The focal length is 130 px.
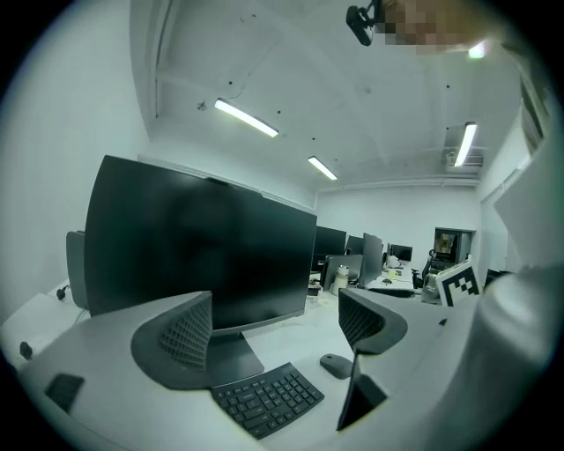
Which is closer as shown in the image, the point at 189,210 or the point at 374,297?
the point at 374,297

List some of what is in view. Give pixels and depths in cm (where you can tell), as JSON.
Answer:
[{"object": "monitor", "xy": [204, 247], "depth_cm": 22.4}, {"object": "keyboard", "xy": [266, 401]}]

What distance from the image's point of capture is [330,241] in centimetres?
109.1

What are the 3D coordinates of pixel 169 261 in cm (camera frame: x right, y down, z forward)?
(-19.0, 6.2, 18.7)

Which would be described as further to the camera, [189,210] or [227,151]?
[227,151]

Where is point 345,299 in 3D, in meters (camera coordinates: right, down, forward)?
(0.044, 0.051, 0.078)

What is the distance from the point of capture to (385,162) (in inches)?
115.96

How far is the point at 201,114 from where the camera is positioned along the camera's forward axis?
211.3 cm

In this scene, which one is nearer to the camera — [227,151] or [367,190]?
[227,151]

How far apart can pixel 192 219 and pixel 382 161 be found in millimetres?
4421

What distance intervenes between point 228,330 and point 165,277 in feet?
0.589

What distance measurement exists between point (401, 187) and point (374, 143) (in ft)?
4.866

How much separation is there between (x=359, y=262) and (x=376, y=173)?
11.508 feet

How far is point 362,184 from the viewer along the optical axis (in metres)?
3.415

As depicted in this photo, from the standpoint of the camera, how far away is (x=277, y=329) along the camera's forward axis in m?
0.427

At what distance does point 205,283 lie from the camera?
22.3 centimetres

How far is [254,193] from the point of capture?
28.8 centimetres

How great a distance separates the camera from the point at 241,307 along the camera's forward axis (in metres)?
0.264
